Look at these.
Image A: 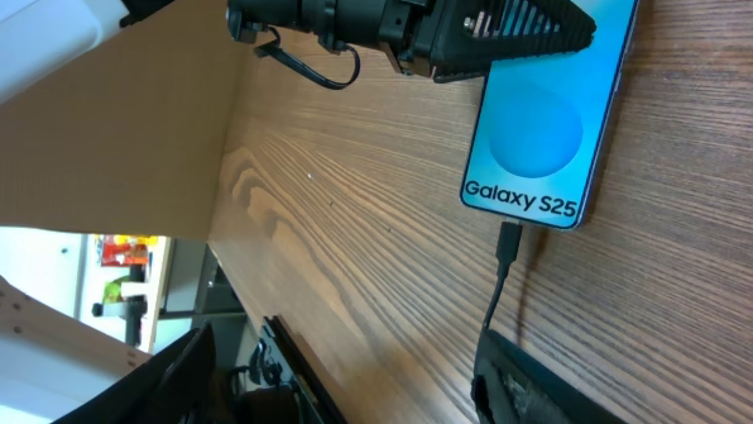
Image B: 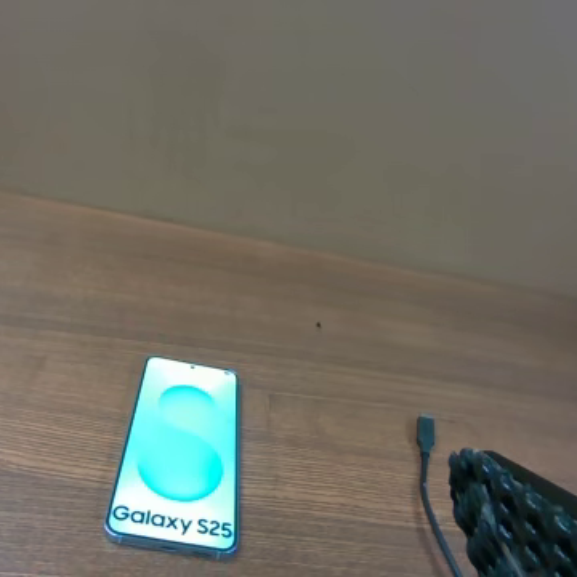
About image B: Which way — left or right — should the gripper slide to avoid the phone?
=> right
